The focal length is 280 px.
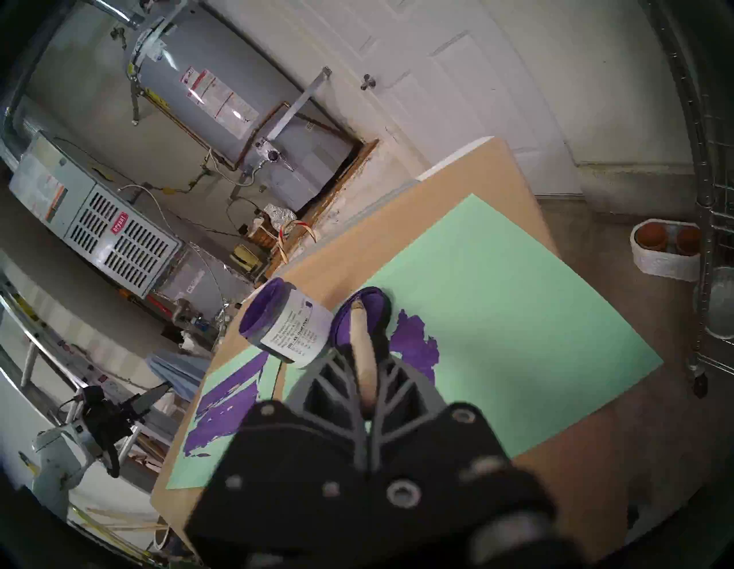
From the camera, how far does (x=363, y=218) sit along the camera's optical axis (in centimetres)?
43.3

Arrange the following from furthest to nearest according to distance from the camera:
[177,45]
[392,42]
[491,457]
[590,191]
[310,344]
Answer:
[177,45]
[392,42]
[590,191]
[310,344]
[491,457]

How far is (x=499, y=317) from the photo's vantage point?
0.555 feet

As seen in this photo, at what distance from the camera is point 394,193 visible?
0.408m

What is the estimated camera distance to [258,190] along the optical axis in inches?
80.24

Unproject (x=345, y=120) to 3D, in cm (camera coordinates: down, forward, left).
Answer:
(-98.7, 169.6, 11.5)

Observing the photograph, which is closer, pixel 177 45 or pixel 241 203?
pixel 177 45

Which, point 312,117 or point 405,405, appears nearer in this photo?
point 405,405

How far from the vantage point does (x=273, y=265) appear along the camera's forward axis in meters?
1.543

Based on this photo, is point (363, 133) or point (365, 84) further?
point (363, 133)

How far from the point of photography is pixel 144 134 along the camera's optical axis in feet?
5.409

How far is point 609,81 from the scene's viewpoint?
0.551m

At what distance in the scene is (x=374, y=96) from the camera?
4.467ft

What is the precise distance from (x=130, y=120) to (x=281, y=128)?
1201mm

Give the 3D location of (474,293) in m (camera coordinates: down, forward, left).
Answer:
(0.012, 0.194, -0.079)

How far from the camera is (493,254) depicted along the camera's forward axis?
0.204m

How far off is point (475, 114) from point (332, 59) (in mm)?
771

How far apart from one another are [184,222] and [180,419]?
1.250 meters

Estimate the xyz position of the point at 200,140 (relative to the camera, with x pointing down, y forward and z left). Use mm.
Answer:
(-836, 1576, 1004)

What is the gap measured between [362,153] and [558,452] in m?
1.819

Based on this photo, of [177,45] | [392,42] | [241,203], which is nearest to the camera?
[392,42]

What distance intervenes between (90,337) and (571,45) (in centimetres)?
223.9

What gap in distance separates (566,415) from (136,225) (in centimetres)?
165.3
